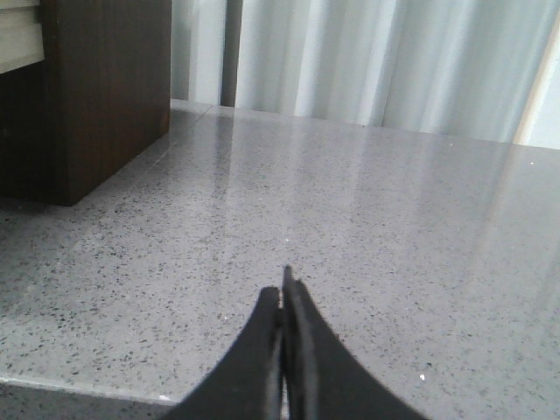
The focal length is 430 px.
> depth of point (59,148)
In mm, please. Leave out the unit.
328
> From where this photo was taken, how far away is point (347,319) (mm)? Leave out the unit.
264
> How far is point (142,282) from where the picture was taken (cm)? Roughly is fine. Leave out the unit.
27
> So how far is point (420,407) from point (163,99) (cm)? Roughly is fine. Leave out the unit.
45
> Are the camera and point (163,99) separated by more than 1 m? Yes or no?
No
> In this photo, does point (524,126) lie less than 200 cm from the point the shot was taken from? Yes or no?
Yes
